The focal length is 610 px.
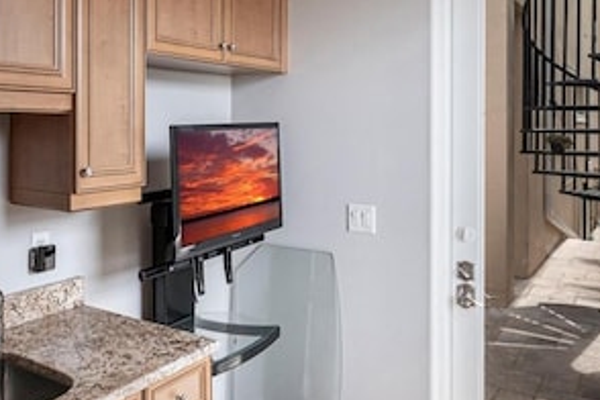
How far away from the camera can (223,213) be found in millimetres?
2323

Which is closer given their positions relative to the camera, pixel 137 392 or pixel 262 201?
pixel 137 392

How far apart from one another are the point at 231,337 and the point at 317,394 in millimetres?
591

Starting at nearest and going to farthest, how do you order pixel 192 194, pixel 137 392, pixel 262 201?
pixel 137 392
pixel 192 194
pixel 262 201

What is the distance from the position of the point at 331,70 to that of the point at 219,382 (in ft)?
5.29

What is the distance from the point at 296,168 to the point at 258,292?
2.01ft

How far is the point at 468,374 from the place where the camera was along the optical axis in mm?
2740

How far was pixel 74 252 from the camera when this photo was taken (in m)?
2.17

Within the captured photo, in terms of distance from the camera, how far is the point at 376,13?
103 inches

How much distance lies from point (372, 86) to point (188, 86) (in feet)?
2.65

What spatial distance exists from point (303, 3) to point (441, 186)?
1.02m

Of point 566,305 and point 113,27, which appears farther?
point 566,305

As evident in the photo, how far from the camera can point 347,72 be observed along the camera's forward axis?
269cm

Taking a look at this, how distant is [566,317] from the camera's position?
263 centimetres

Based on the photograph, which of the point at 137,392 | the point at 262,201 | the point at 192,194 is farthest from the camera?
the point at 262,201

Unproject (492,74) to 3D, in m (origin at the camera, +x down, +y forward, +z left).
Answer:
(-0.52, 2.58, -0.76)

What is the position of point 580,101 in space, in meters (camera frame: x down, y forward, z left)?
(-0.39, 2.49, -1.05)

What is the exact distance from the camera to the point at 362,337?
280 cm

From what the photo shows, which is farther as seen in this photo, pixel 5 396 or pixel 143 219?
pixel 143 219

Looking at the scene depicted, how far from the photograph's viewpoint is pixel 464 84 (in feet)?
8.52

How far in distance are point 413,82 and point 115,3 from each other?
1278 millimetres

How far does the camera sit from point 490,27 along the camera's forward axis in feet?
8.40

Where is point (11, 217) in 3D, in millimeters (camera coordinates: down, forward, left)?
(59, 1907, 956)
